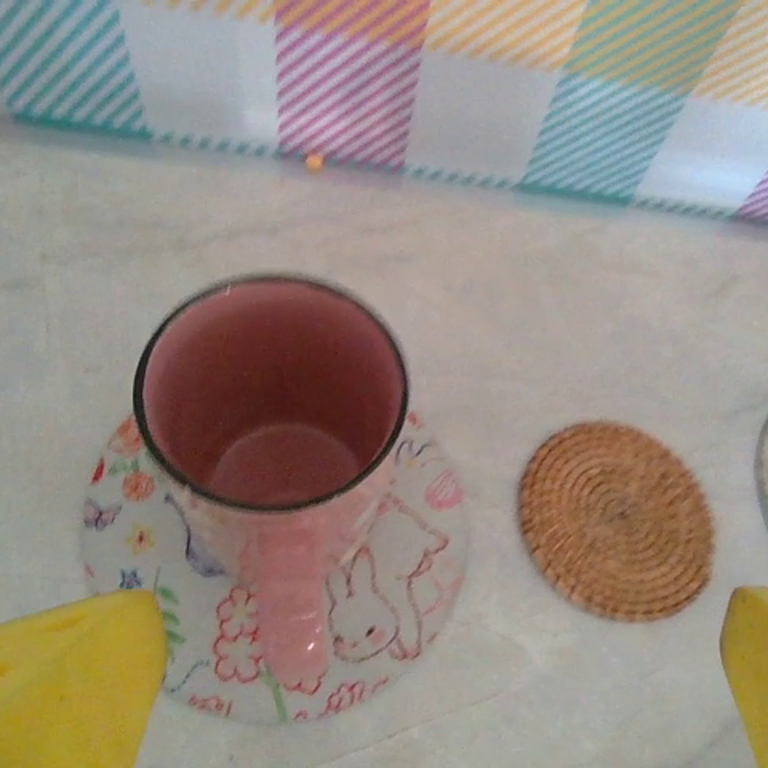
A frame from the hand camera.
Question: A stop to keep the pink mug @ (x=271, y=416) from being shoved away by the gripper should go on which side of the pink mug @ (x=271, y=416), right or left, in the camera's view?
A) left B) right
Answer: A

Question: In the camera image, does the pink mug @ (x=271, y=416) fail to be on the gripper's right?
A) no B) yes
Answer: B

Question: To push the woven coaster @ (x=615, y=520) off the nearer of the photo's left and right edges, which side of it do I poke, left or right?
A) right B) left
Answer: B

